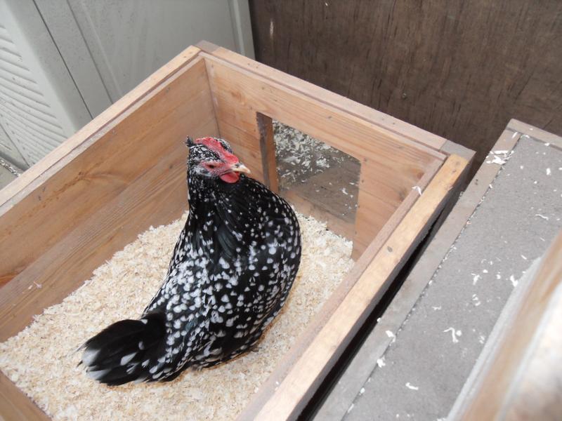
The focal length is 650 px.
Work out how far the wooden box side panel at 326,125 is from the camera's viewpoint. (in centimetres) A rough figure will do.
It's about 96 centimetres away.

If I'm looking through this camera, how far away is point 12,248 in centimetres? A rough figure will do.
Maybe 93 centimetres.

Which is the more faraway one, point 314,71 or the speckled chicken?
point 314,71

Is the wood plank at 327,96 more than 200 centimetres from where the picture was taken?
no

